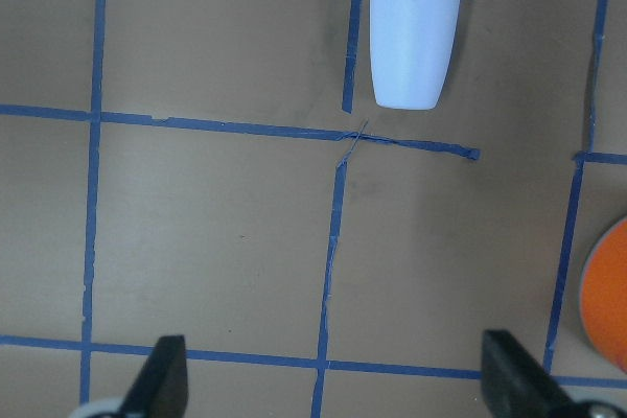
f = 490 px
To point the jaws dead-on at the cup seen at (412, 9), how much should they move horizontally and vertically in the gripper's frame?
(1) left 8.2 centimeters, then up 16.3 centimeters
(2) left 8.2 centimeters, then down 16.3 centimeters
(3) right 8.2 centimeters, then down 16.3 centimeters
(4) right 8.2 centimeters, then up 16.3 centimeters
(4) right 8.2 centimeters, then up 16.3 centimeters

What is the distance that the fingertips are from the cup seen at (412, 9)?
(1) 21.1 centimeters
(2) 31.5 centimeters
(2) 31.5 centimeters

